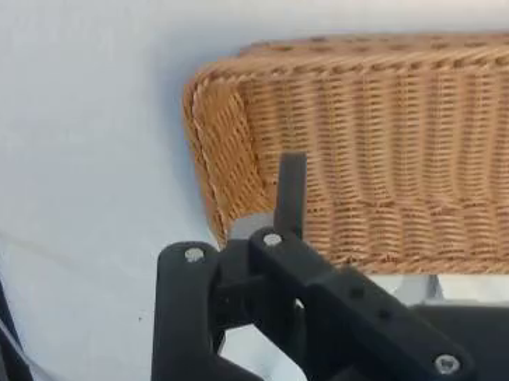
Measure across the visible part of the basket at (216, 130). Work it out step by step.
True size ≈ 17.9 cm
Opposite edges: (421, 34), (421, 273)
Size in the image = 273 - 34 = 239 px
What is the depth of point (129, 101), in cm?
61.6
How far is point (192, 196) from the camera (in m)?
0.68
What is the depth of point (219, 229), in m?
0.62
